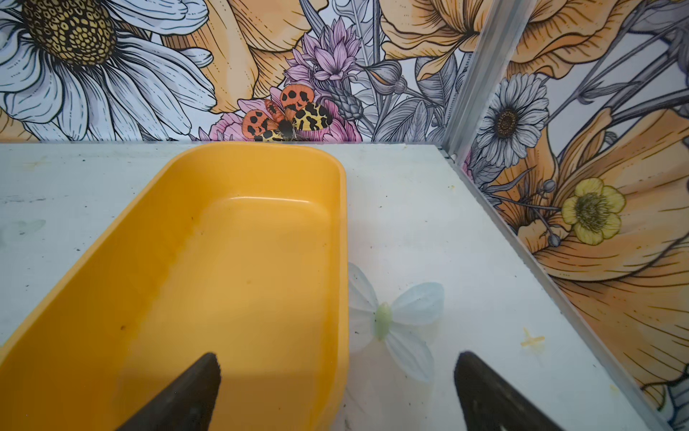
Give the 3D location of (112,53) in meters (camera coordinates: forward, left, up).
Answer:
(0.326, 0.304, 0.221)

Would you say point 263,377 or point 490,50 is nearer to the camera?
point 263,377

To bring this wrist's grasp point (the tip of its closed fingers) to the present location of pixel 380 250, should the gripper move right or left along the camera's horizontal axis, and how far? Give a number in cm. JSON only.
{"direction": "right", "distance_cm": 4.6}

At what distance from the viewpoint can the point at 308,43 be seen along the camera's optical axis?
34.4 cm

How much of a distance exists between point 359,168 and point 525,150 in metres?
0.231

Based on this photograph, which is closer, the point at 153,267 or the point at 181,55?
the point at 153,267

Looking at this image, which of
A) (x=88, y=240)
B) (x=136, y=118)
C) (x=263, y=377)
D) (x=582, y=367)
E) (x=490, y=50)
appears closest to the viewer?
(x=263, y=377)

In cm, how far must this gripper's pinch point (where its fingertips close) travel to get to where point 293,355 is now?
9.6

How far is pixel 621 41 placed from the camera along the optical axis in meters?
0.231

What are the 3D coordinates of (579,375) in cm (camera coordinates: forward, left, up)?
(18.4, -18.6, -10.5)

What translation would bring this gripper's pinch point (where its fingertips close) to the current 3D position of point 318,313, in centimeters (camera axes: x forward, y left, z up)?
(10.4, 1.5, -1.5)

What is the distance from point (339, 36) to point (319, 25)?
0.100 feet

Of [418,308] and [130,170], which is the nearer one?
[418,308]

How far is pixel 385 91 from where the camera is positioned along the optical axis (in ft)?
1.316

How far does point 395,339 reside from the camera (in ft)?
0.634

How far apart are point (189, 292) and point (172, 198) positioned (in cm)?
8.0

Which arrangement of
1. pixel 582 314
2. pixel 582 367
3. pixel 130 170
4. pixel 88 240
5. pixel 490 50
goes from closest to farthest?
1. pixel 582 367
2. pixel 88 240
3. pixel 582 314
4. pixel 130 170
5. pixel 490 50

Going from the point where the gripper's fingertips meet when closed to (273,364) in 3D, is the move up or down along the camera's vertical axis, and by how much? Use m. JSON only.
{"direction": "down", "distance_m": 0.040}

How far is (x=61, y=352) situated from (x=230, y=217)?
157mm

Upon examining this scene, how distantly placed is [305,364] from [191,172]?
0.199 meters

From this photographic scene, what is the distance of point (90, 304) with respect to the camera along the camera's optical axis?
0.479 ft

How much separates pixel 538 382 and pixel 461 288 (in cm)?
8.0

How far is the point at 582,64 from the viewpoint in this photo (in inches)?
10.38

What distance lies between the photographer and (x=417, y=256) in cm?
25.2

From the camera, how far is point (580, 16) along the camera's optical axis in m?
0.264

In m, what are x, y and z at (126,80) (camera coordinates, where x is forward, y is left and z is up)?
(0.348, 0.305, 0.200)

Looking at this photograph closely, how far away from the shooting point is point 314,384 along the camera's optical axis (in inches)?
6.48
